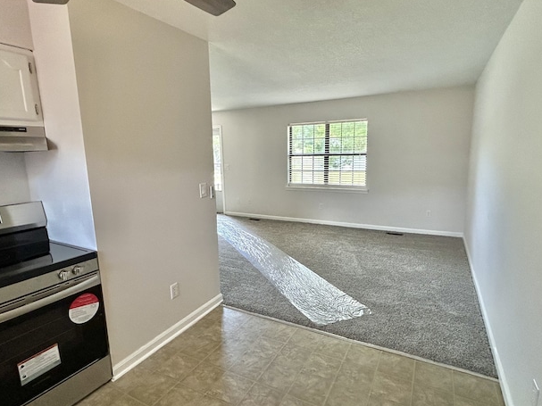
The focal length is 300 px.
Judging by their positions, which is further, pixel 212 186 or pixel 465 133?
pixel 465 133

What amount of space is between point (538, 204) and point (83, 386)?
8.83ft

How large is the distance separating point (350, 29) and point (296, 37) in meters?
0.44

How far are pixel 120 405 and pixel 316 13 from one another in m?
2.81

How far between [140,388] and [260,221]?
15.1ft

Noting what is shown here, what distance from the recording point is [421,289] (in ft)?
10.3

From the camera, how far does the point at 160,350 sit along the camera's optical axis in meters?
2.27

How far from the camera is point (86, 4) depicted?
67.3 inches

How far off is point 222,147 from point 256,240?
2877mm

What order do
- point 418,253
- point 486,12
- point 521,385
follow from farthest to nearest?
point 418,253
point 486,12
point 521,385

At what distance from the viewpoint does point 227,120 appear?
6.79 metres

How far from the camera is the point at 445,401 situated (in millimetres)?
1724

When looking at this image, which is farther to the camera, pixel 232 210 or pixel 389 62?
pixel 232 210

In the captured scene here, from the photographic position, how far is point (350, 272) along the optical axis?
3619mm

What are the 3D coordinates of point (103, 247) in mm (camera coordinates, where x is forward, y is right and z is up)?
(1890, -1059, -282)

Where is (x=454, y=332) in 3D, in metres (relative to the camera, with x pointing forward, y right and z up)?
(2.37, 1.48, -1.04)

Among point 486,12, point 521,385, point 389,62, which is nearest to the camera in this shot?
point 521,385

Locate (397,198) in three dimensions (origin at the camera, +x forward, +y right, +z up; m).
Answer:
(5.27, 2.27, 0.08)

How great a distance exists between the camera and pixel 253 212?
6883 millimetres

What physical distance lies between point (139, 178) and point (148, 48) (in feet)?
3.01

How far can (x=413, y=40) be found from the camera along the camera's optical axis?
2.56 m

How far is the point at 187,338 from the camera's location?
7.90 ft

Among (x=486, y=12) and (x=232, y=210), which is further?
(x=232, y=210)
